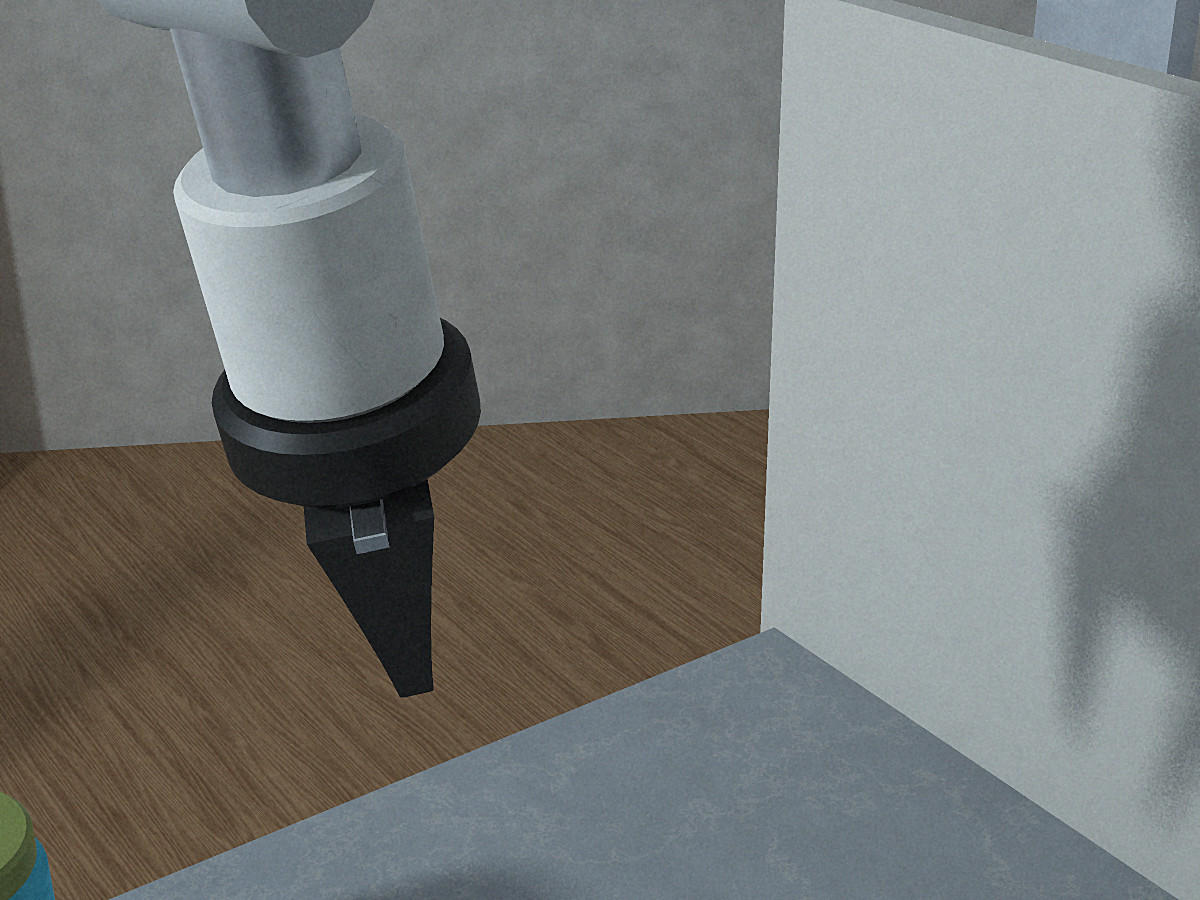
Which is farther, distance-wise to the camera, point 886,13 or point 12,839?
point 886,13

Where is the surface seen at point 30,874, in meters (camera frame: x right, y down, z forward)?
(-0.215, 0.160, 0.688)

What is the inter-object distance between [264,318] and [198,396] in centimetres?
241.8

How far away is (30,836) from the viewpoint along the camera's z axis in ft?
2.253

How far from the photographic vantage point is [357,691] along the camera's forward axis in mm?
2295

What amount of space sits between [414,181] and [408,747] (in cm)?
96.7

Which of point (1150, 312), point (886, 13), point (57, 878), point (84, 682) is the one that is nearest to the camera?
point (1150, 312)

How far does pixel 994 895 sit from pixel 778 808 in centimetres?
11.4

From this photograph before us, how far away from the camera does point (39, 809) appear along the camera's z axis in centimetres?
208.7

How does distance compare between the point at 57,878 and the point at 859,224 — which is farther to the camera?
the point at 57,878

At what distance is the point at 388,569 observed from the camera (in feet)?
1.922

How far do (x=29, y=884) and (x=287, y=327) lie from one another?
276 mm

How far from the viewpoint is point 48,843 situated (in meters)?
2.033

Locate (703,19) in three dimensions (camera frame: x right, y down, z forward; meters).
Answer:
(0.154, -0.641, 2.717)

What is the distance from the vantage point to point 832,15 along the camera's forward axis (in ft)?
2.855

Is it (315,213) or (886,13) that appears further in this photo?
(886,13)

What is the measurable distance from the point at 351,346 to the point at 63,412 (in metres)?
2.460

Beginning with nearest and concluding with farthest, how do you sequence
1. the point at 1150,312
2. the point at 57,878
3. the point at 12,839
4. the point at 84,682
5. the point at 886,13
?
1. the point at 12,839
2. the point at 1150,312
3. the point at 886,13
4. the point at 57,878
5. the point at 84,682

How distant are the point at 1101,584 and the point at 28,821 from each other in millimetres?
470

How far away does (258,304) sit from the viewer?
534mm

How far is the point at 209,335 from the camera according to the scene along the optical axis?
285.0cm

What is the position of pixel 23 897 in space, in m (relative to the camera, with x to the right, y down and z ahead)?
(-0.215, 0.167, 0.680)

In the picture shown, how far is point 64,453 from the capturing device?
2895mm
